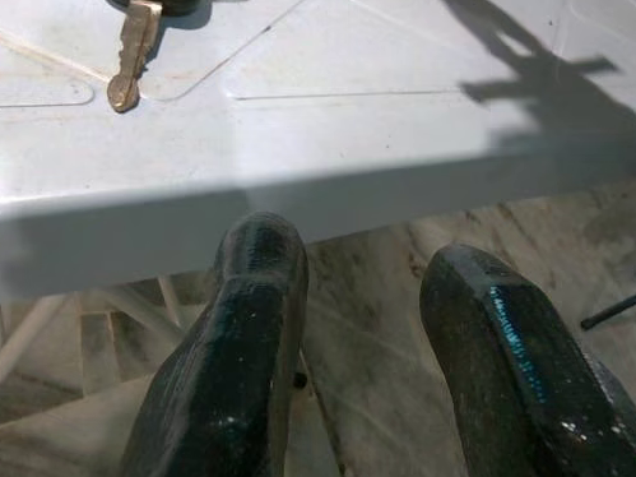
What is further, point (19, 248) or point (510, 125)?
point (510, 125)

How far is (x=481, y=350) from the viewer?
0.238ft

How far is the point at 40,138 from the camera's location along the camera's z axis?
143 mm

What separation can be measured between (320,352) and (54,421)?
1.423 ft

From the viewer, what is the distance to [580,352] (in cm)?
6.5

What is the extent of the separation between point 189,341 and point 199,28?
16.2 centimetres

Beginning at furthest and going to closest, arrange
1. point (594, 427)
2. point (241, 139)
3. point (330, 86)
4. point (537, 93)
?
point (537, 93) > point (330, 86) > point (241, 139) > point (594, 427)

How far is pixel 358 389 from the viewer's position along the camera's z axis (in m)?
0.93

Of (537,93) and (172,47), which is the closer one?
(172,47)

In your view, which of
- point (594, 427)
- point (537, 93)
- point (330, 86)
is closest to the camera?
point (594, 427)

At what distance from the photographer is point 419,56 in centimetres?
23.9

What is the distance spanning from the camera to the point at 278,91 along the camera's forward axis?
189 mm

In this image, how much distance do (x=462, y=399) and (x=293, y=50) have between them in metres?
0.17

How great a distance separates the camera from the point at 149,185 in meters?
0.14

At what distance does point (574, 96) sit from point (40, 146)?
24.9 centimetres

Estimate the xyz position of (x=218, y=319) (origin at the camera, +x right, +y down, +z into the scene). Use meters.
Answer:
(-0.012, 0.010, 0.065)

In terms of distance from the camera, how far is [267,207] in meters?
0.17

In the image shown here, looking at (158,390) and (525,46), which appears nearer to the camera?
(158,390)

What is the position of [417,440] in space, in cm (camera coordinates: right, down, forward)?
(17.7, 36.1, 92.0)

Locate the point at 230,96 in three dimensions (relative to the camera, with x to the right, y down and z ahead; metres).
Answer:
(-0.030, -0.049, 0.178)

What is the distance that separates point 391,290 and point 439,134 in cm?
90.0

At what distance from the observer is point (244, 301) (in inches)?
2.64

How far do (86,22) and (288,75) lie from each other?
0.07 m
